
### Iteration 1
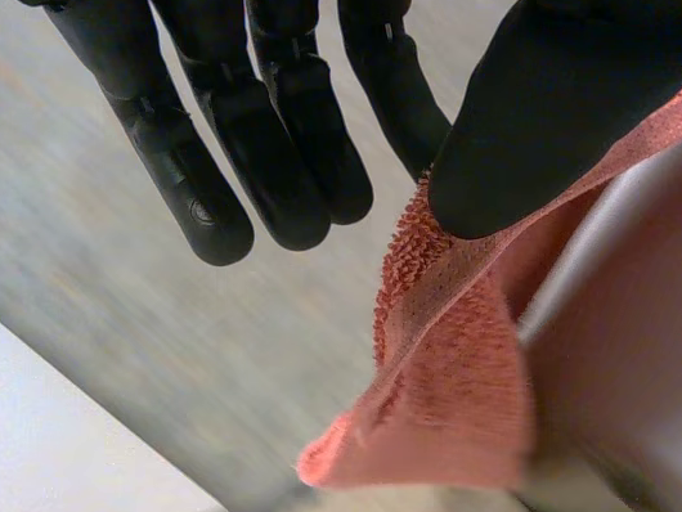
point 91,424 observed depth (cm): 58
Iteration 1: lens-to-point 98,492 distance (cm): 52
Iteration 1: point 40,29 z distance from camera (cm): 58

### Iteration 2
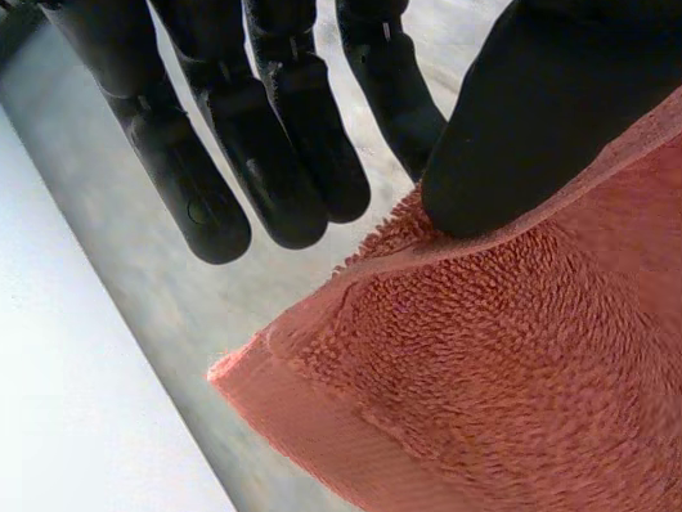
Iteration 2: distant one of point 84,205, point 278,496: point 84,205
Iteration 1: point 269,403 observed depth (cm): 63
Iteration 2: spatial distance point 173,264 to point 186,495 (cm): 34
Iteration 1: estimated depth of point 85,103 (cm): 59
